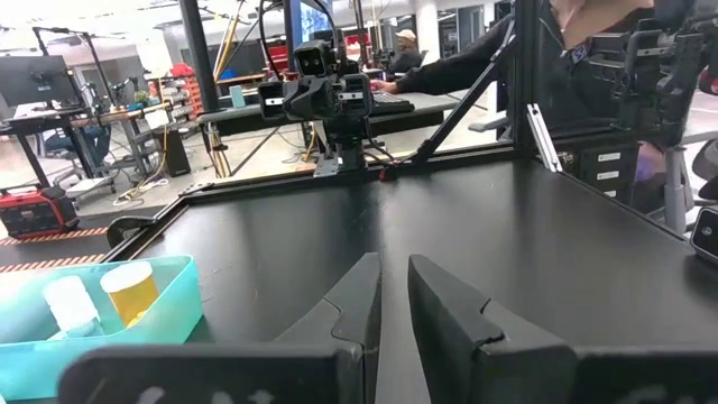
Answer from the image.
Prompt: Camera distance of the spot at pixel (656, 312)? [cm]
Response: I'd say 28.7 centimeters.

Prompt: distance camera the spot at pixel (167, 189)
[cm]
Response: Estimated at 319.5 centimeters.

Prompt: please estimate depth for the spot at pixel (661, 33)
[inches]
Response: Roughly 25.8 inches.

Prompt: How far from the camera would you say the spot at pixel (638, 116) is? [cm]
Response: Roughly 74.4 centimeters.

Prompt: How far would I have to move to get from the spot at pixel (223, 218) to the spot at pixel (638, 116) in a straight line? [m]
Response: 0.837 meters or so.

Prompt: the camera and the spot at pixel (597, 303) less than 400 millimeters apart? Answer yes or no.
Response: yes

